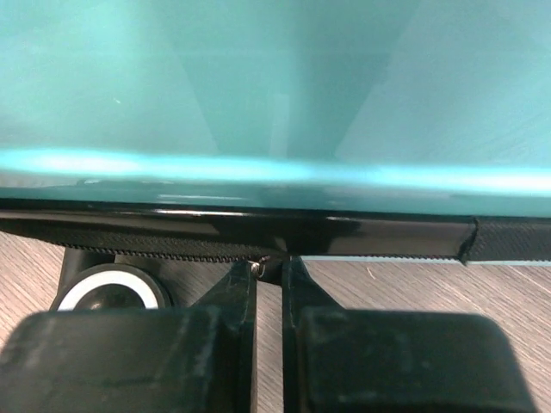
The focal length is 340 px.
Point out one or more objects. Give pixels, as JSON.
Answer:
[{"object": "turquoise shell", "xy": [275, 77]}]

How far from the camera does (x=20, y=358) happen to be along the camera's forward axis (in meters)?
0.031

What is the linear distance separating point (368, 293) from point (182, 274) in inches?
4.55

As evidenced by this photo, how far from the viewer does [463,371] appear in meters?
0.030

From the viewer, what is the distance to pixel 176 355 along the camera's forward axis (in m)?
0.037

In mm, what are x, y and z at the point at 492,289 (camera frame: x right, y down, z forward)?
(135, 52, 210)

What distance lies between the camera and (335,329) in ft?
0.117

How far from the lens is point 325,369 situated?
35 mm

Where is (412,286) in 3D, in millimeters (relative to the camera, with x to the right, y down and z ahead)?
(85, 50, 210)

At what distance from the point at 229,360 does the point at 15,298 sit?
21.3 cm

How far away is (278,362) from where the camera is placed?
0.194m

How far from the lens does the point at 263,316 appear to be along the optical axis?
202 mm

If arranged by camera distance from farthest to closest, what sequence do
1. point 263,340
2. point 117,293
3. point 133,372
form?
point 263,340, point 117,293, point 133,372

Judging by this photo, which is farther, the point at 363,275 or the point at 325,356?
the point at 363,275

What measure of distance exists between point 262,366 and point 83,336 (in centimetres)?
17.9

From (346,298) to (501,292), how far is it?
0.098 m

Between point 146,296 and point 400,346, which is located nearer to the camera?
point 400,346

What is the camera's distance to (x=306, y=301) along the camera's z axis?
0.285 feet
